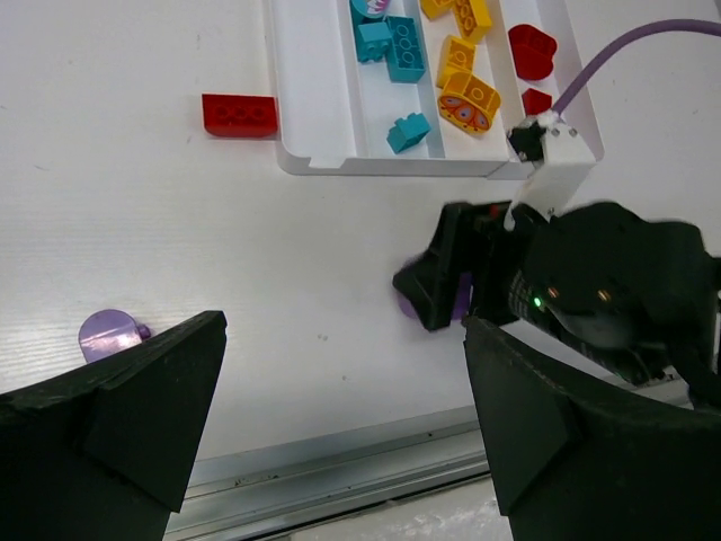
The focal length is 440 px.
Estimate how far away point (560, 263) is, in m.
0.22
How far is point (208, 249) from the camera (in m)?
0.38
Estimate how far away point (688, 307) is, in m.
0.19
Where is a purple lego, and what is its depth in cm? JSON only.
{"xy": [109, 335], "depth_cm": 31.2}
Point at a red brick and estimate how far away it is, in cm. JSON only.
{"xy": [238, 114], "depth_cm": 39.1}
